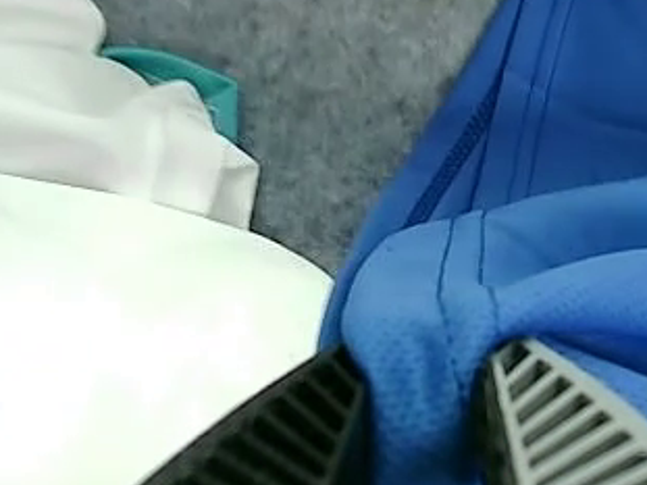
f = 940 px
[request] I wonder if pixel (417, 429) is further away from the camera than pixel (618, 148).
A. No
B. Yes
[reply] A.
[request] Pixel (186, 123) further away than pixel (612, 152)?
A. Yes
B. No
[reply] B.
[request] Is pixel (554, 400) more distant from the camera than 2 inches?
A. No
B. Yes
[reply] B.
[request] In the actual world, pixel (209, 94) is how far from pixel (246, 94) (inches)?
[reply] 0.5 inches.
[request] Camera distance of pixel (246, 94)?
A. 18.1 inches
B. 12.2 inches
C. 26.9 inches
D. 8.2 inches
[reply] B.
[request] What is the depth value of pixel (209, 94)?
A. 12.0 inches
B. 21.3 inches
C. 38.0 inches
[reply] A.
